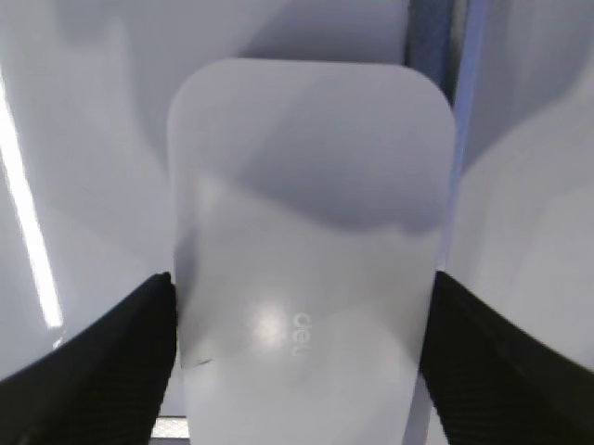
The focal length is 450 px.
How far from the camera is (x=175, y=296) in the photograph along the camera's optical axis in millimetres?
118

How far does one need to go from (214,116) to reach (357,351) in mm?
67

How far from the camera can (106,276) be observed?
154 mm

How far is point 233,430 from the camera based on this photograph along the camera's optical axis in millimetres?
126

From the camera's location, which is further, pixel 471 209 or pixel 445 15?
pixel 471 209

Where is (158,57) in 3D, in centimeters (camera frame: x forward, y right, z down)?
(12.4, -3.8, -4.0)

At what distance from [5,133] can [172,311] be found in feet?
0.245

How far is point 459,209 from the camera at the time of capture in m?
0.149

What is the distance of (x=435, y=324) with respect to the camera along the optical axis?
0.347 feet

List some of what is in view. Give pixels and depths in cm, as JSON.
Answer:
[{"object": "white rounded eraser", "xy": [305, 250], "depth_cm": 10.3}]

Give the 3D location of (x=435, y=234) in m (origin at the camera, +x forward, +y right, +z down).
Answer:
(0.103, 0.031, 0.006)

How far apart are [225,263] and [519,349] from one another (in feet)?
0.202

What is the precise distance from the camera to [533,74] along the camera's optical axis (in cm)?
13.1

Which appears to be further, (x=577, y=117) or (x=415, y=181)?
(x=577, y=117)

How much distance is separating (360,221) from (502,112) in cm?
6.5

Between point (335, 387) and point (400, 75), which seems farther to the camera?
point (335, 387)

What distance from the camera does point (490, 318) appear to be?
0.092 metres

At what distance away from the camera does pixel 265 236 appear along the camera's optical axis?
10.2cm
